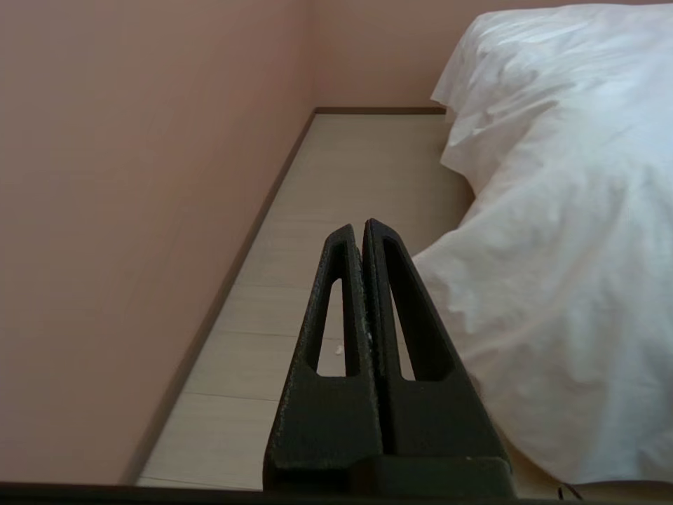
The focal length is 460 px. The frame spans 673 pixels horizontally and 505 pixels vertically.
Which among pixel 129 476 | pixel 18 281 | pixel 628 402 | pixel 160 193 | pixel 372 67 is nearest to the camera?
pixel 18 281

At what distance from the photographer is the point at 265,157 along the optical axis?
65.32 inches

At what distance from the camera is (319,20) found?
2.611m

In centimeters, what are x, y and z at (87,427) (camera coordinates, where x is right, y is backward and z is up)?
(-37.3, -66.2, -26.2)

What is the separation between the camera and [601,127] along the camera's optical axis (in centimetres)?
59.7

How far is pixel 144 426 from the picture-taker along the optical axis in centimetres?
82.4

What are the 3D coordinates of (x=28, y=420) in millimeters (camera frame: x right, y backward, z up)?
(-380, -542, -207)

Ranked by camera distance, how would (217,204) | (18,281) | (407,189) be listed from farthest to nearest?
(407,189) > (217,204) > (18,281)

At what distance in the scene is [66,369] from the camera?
0.613m

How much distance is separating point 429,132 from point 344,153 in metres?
0.571

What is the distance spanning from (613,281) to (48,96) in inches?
28.83

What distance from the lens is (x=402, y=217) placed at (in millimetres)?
1664

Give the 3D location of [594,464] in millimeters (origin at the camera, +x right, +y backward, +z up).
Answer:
(352, -624, -290)

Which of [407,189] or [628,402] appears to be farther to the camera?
[407,189]

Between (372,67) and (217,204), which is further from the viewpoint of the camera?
(372,67)

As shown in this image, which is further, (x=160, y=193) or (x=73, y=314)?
(x=160, y=193)

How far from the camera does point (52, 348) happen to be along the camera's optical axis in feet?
1.915

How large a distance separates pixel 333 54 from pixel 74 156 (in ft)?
7.779

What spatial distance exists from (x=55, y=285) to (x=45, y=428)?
0.187 meters

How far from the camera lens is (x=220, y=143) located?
1.189 meters

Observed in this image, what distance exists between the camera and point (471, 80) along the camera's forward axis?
1.177 m

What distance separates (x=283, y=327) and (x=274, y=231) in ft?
1.727

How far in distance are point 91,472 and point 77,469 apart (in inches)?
1.55
